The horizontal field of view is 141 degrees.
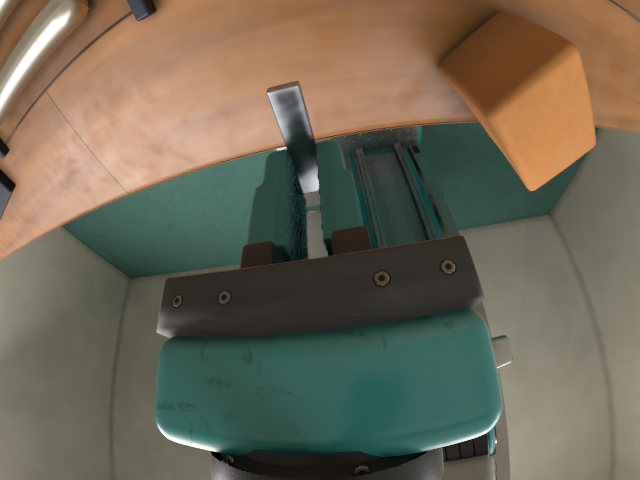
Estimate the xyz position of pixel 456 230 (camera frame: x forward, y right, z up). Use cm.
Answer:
(67.7, 39.1, 2.7)

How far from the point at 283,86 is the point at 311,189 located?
57 mm

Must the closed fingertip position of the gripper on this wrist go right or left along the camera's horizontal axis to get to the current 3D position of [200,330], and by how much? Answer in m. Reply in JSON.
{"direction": "left", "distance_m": 0.029}

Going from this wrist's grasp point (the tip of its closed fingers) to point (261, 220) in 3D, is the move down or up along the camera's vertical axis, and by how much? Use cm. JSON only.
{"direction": "down", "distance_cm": 2.6}

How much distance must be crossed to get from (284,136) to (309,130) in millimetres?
11

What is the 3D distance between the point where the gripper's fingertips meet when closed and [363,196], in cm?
69.6

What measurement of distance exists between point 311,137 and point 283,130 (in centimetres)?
1.2

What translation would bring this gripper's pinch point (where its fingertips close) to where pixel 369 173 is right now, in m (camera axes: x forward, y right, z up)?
(0.727, 0.173, 0.193)

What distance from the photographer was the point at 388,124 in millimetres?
177

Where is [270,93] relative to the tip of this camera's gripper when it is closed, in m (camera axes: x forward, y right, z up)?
(-0.040, -0.014, 0.023)

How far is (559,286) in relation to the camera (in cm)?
125.1

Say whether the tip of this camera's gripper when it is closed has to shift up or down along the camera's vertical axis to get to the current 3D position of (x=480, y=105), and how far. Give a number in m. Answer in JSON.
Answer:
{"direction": "up", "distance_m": 0.034}

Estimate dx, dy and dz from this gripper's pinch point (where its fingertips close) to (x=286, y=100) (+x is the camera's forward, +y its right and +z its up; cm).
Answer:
(-3.7, -0.8, 2.1)

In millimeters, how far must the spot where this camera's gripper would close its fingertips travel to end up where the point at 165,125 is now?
127

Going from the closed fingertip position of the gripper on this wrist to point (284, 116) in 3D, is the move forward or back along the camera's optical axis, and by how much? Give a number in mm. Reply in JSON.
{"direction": "back", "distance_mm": 31}

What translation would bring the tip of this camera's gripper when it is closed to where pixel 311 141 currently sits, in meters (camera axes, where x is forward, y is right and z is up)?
(-0.020, 0.001, 0.010)

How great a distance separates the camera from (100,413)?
121.3 cm

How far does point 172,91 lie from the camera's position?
0.137 m

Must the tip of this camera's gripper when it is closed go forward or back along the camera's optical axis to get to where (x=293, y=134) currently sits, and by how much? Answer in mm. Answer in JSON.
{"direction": "back", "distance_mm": 23}

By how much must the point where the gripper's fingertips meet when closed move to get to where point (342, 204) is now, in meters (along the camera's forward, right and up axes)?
(-0.040, 0.012, -0.021)
